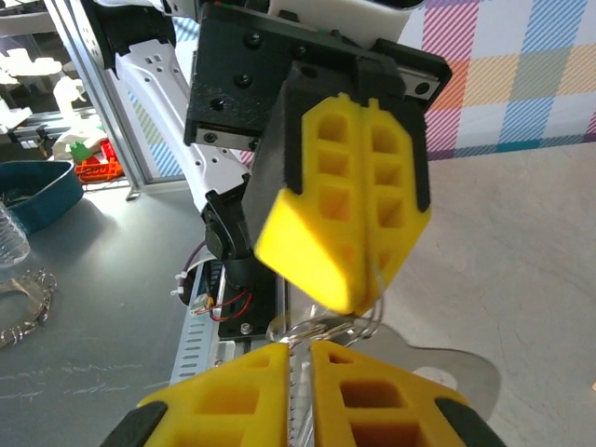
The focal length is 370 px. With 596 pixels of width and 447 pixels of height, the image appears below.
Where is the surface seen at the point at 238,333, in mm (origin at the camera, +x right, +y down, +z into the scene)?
(-64, 128, 430)

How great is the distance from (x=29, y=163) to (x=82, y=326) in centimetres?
46.4

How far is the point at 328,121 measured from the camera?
11.2 centimetres

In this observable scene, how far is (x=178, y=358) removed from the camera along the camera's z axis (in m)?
0.422

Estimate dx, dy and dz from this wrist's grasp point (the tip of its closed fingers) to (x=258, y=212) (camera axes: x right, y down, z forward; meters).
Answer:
(-0.013, -0.039, 0.030)

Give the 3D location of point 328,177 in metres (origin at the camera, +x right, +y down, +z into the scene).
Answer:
(0.010, -0.014, 0.105)

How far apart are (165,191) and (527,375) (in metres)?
0.641

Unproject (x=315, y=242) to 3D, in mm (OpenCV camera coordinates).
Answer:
(6, 5, 100)

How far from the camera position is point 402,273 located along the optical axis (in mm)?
484

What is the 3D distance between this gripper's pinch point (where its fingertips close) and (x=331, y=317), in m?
0.020

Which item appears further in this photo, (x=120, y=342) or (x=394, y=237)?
(x=120, y=342)

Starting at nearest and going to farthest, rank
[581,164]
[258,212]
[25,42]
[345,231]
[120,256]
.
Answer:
[345,231] → [258,212] → [120,256] → [581,164] → [25,42]

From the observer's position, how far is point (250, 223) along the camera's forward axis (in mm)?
133

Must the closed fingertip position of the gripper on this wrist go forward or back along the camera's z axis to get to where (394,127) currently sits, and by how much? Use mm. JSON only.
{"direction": "forward", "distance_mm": 25}

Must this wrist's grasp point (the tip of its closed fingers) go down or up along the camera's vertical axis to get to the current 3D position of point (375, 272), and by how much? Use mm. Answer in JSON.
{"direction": "up", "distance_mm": 22}

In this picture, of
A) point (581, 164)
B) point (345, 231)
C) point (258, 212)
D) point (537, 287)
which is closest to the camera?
point (345, 231)

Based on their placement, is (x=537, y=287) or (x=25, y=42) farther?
(x=25, y=42)

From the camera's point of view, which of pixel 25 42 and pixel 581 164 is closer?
pixel 581 164

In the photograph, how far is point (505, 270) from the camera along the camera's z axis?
18.36 inches

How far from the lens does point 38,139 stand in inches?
41.00

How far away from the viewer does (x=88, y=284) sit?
21.06 inches

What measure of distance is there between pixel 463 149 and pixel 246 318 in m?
0.573

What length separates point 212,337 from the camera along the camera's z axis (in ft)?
1.441

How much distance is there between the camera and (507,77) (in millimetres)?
658

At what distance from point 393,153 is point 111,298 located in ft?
1.645

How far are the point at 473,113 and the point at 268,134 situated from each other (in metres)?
0.703

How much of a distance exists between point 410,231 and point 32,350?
20.57 inches
